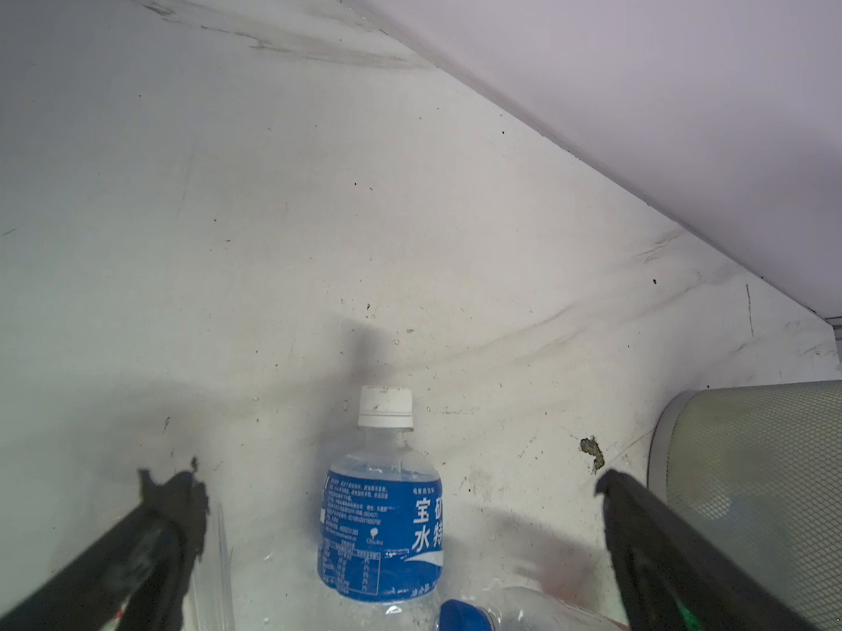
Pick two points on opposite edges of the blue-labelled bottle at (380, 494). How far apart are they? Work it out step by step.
Actual size ≈ 6.0 cm
Edge pixels: (324, 491), (442, 498)
Apparent size = sqrt((442 - 324)^2 + (498 - 491)^2) = 118 px
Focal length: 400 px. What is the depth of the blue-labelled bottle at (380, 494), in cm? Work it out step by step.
Distance = focal length * actual size / apparent size = 400 * 6.0 / 118 = 20.3 cm
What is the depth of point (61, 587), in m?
0.062
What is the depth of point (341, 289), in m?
0.266
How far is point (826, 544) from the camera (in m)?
0.267
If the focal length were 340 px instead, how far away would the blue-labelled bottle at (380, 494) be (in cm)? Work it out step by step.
Distance = focal length * actual size / apparent size = 340 * 6.0 / 118 = 17.3 cm
